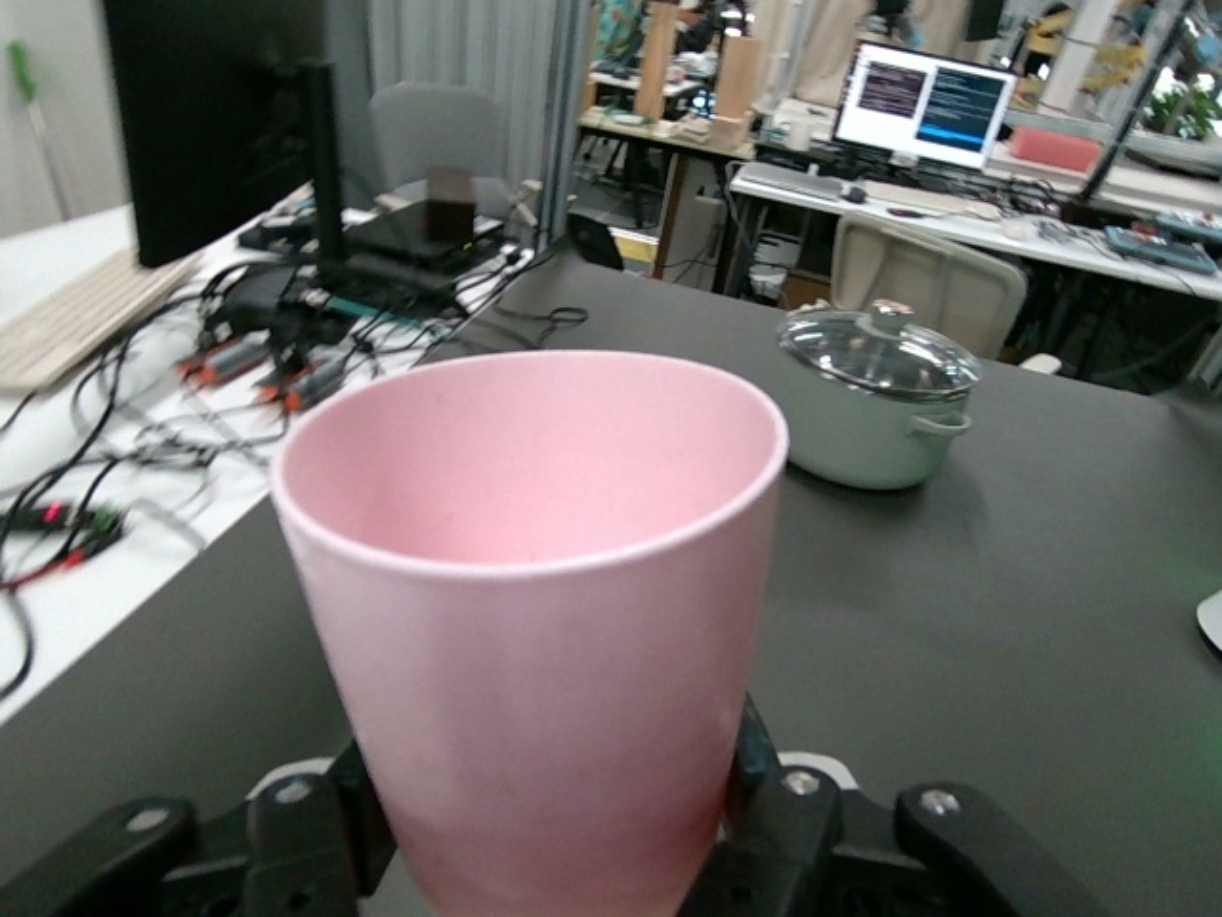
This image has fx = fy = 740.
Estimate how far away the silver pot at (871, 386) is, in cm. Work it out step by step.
Actual span: about 22.1 cm
Edges: (863, 488), (886, 300)
Span in the image = sqrt((886 - 863)^2 + (488 - 300)^2) = 189 px
Depth = focal length * actual span / span in the image = 740 * 22.1 / 189 = 86.5 cm
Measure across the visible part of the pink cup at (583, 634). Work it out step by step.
Actual span: about 5.6 cm
Edges: (321, 634), (755, 634)
Span in the image = 755 - 321 = 434 px
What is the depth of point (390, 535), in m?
0.126
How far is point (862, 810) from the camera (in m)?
0.111
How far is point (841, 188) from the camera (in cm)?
243.7
